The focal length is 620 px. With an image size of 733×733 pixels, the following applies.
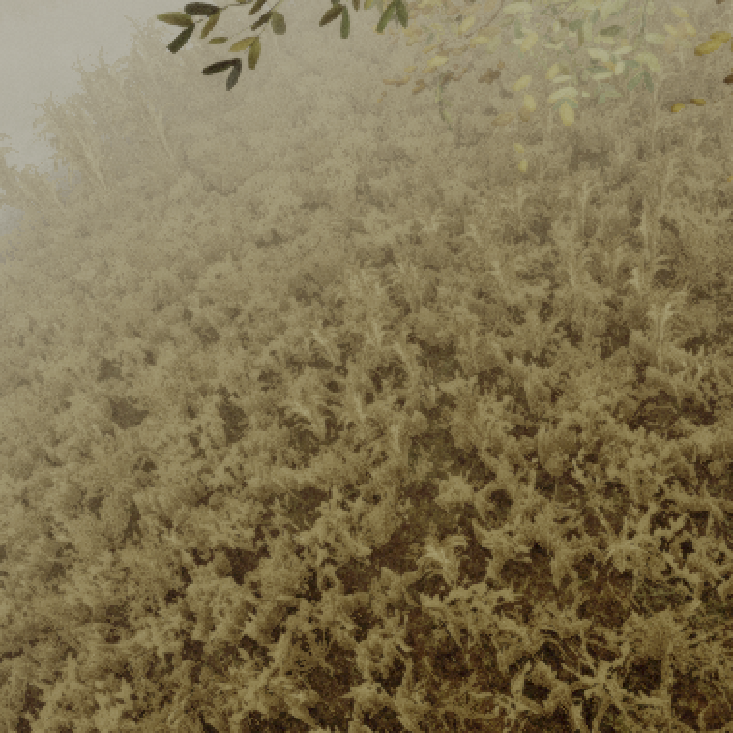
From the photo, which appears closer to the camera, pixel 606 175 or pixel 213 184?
pixel 606 175

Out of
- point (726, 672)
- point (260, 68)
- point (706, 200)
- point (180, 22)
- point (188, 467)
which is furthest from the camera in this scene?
point (260, 68)

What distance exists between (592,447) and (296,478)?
258 centimetres

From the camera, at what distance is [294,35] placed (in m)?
12.9

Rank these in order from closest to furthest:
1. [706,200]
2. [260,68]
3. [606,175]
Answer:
1. [706,200]
2. [606,175]
3. [260,68]

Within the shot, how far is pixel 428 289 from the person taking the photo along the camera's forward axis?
7.30 metres

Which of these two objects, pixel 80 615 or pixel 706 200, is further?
pixel 706 200

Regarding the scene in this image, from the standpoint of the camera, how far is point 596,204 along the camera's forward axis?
768 cm

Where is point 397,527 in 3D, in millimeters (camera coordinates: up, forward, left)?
(-1398, 5892, -231)

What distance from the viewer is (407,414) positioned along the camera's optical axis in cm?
607

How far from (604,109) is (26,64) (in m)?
21.5

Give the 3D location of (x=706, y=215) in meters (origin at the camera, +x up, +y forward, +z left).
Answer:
(1.53, 6.50, -3.27)

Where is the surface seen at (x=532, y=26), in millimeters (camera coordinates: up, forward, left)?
(5622, 10076, -2698)

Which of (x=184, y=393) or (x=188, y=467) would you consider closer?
(x=188, y=467)

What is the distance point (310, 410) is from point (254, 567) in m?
1.56

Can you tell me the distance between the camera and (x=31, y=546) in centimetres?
628

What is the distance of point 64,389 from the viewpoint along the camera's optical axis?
26.4 feet

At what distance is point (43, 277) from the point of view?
966 centimetres

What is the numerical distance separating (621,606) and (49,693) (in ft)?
15.1

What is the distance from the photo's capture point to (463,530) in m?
5.73

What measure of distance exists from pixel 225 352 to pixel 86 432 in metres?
1.95

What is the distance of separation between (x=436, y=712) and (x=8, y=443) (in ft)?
19.4

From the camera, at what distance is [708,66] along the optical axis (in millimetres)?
7805
